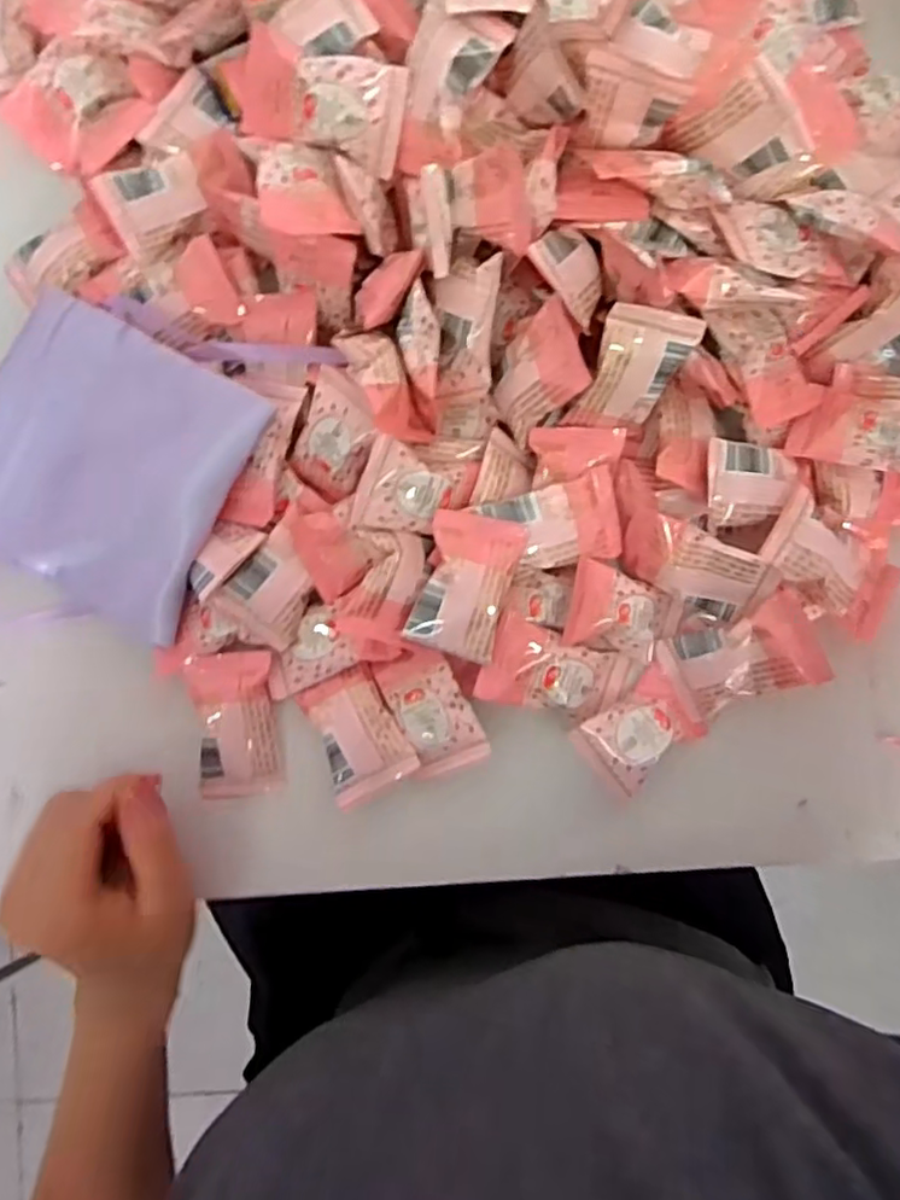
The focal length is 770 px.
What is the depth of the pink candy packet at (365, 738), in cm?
36.6
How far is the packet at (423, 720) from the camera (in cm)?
35.9
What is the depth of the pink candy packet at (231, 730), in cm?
36.9
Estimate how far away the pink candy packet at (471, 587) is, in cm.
34.4
